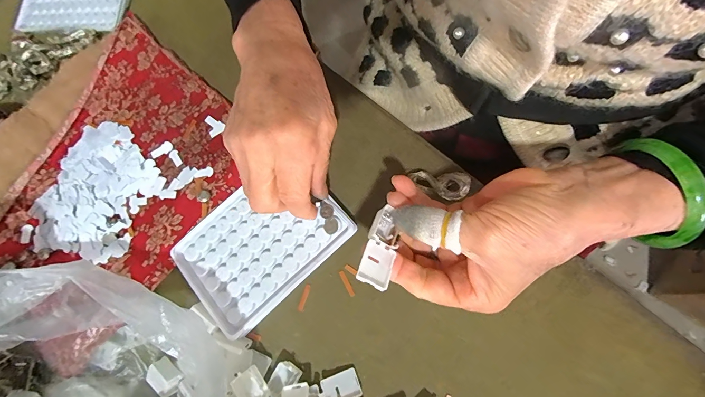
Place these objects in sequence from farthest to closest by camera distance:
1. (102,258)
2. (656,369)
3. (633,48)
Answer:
(102,258)
(656,369)
(633,48)

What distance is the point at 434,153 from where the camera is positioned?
279 mm

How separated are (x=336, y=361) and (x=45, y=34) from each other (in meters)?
0.45

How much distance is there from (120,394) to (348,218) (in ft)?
0.75

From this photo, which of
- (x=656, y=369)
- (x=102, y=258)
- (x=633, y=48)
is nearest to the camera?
(x=633, y=48)

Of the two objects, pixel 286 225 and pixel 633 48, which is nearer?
pixel 633 48

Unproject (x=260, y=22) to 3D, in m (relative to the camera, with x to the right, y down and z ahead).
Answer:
(-0.062, -0.118, 0.217)

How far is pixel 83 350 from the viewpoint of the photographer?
10.08 inches

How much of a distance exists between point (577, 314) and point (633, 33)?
18.6cm

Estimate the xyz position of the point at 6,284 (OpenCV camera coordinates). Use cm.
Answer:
(-25.6, 6.3, 24.0)

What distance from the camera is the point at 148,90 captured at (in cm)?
31.8

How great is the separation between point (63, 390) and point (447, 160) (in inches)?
13.99

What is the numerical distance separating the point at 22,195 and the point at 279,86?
0.931 ft

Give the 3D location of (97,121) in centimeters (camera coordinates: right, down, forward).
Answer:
(-24.9, -7.6, 31.6)

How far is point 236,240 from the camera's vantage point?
0.881 ft

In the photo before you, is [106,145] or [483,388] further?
[106,145]

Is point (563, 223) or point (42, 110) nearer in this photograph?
point (563, 223)

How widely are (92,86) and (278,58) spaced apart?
0.24 meters

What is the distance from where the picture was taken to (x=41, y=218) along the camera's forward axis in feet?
0.97

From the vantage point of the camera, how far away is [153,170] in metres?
0.30

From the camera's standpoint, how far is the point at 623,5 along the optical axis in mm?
149

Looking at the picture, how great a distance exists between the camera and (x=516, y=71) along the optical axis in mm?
217

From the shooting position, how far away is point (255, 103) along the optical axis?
0.20m
